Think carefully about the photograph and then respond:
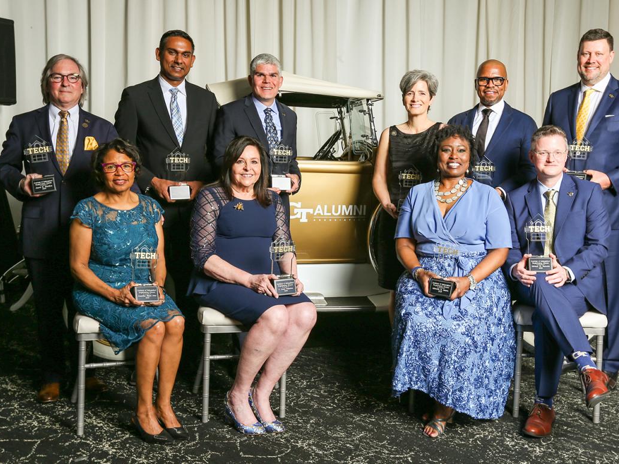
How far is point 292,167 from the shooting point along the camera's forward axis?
355cm

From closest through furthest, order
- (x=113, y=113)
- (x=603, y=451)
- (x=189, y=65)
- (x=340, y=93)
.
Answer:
(x=603, y=451)
(x=189, y=65)
(x=340, y=93)
(x=113, y=113)

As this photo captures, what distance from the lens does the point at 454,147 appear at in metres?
2.92

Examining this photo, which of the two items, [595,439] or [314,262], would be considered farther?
[314,262]

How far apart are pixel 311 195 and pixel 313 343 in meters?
0.90

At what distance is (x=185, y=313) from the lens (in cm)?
351

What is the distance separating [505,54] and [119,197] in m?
5.30

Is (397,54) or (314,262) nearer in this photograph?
(314,262)

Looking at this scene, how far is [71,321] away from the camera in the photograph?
3269mm

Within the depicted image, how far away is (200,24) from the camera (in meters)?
5.97

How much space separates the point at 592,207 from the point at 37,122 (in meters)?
2.47

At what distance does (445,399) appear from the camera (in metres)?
2.69

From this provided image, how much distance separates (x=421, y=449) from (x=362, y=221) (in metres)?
1.67

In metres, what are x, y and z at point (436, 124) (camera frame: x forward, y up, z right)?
(3.38, 0.54, 0.64)

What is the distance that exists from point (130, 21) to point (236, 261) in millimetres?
3592

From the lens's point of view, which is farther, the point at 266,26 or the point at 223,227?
the point at 266,26

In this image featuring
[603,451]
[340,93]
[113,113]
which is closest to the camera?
[603,451]

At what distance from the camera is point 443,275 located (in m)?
2.86

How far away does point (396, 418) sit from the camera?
2.94 meters

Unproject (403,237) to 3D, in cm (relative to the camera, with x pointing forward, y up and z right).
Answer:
(302, -2, 42)

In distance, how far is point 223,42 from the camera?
6.06 metres

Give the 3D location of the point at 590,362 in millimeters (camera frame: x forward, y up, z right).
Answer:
(2682, -523, 1129)

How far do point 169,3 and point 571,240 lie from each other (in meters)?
4.24
